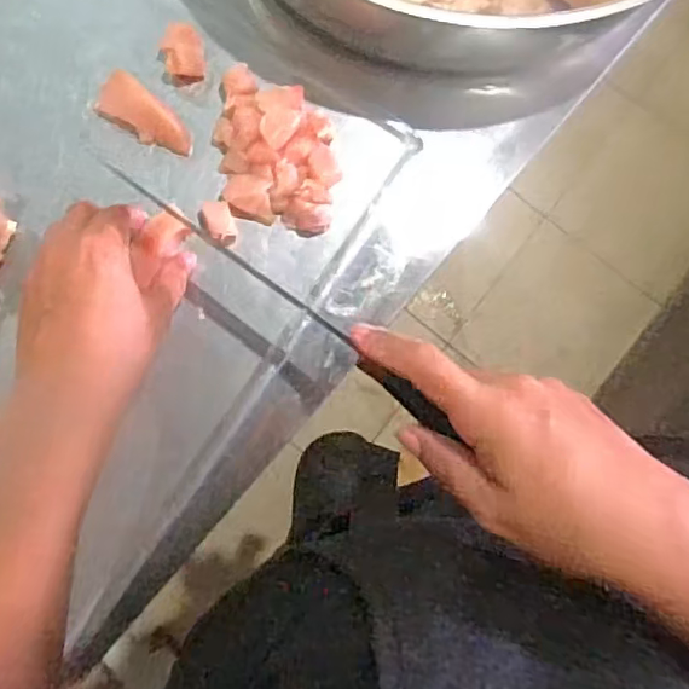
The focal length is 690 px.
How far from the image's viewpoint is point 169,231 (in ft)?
1.358

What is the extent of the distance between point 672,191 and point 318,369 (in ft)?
3.807

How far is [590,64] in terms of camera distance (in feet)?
1.487

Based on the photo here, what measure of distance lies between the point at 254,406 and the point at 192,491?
5.9cm

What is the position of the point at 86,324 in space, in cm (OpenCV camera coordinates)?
(-12.9, -1.3, 34.0)

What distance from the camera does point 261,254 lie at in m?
0.426

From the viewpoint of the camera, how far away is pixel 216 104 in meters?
0.430

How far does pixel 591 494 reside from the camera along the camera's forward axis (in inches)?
11.60

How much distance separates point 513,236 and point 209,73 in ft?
2.979

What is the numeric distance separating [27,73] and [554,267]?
40.45 inches

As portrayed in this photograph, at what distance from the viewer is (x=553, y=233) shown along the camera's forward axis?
49.23 inches

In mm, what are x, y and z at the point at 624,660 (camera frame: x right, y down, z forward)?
(101, 110, 291)

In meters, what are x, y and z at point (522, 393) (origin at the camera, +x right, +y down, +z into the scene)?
(0.076, 0.017, 0.314)

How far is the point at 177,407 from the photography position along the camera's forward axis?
1.388 ft

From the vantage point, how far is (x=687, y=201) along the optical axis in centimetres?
132.9

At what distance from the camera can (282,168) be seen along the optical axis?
16.27 inches

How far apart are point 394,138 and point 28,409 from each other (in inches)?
10.49

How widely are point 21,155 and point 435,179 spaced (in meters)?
0.272
